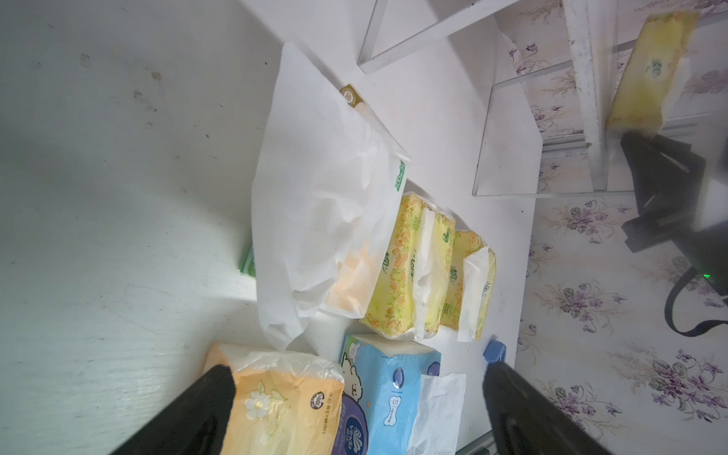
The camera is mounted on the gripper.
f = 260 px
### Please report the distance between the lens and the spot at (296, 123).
approx. 13 centimetres

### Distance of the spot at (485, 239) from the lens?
approx. 49 centimetres

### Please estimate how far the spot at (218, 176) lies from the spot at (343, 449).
approx. 22 centimetres

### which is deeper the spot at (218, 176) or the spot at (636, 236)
the spot at (636, 236)

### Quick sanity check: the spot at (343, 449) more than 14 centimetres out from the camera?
yes

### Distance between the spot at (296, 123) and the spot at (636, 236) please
approx. 34 centimetres

